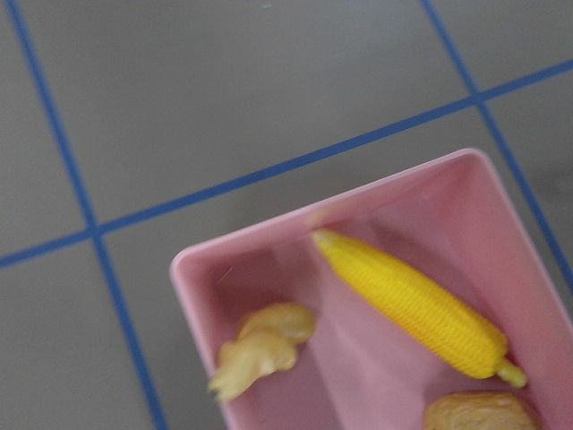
The distance between the lens and the spot at x=72, y=141 is 38.8 cm.
distance from the spot at x=229, y=25 to the spot at x=72, y=141 is roughly 19.1 cm
Looking at the spot at x=229, y=25 and the spot at x=351, y=344, what sits nearer the lens is the spot at x=351, y=344.
The actual distance between the spot at x=70, y=378 and the spot at x=126, y=64 is close to 29.2 cm.
Judging by eye, the spot at x=126, y=64 is 40.6 cm from the camera.
The spot at x=185, y=147 and the spot at x=351, y=344 sit about 23.5 cm from each other.
The spot at x=185, y=147 sits 39.4 cm from the camera.
